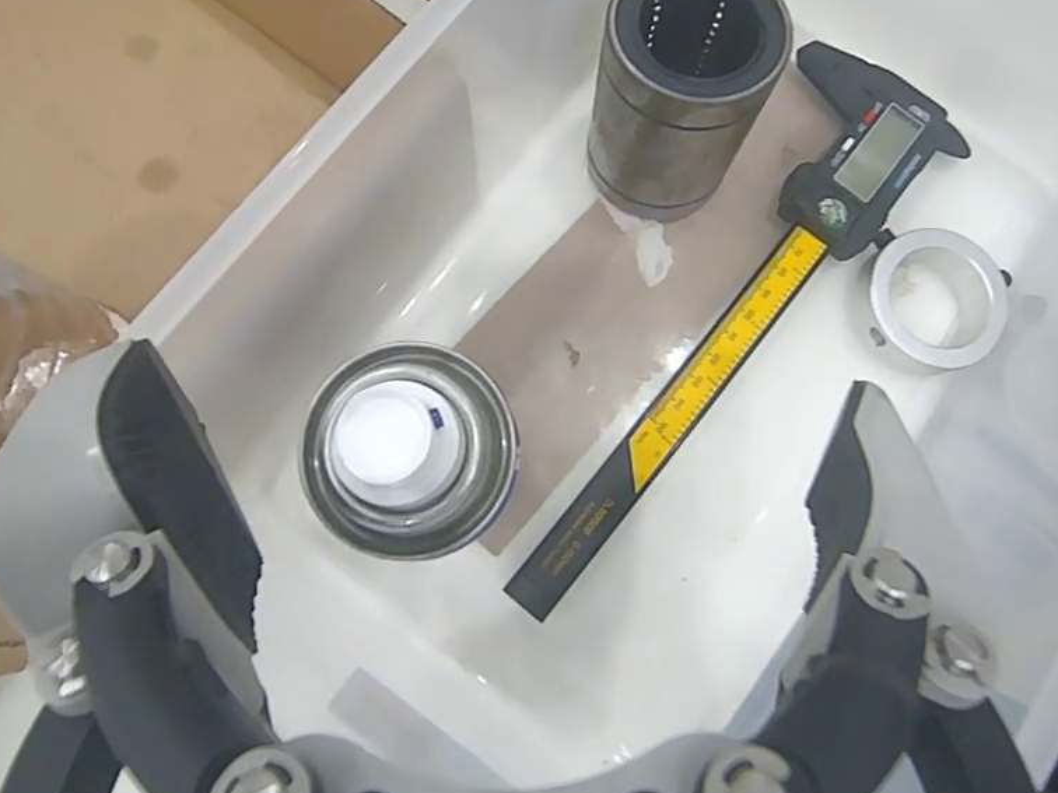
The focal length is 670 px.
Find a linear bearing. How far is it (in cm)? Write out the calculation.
Location: (685, 93)
Edges: (596, 70), (765, 104)
Apparent size = √((765 - 596)² + (104 - 70)²) = 172 px
Real size ≈ 4.7 cm
Depth = focal length × real size / apparent size = 670 × 4.7 / 172 = 18.3 cm
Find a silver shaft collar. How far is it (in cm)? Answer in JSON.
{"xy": [936, 294], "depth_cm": 23.5}
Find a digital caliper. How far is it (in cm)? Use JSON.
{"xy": [746, 297], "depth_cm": 22.8}
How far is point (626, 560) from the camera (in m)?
0.217
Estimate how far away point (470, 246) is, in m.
0.241
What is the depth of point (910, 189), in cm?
24.6
